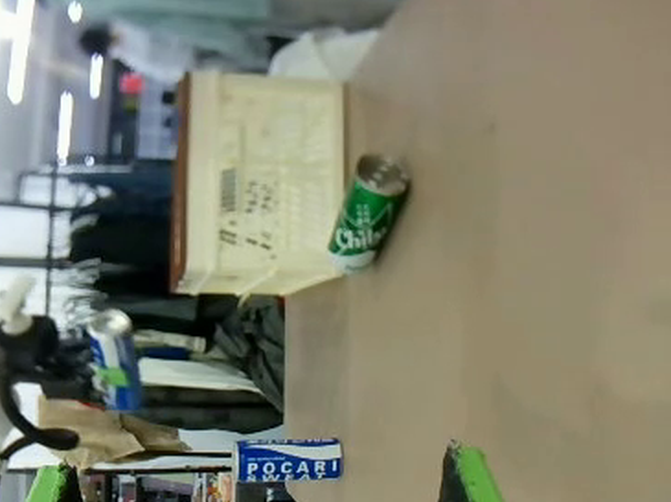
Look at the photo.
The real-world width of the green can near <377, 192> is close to 5.4 cm.
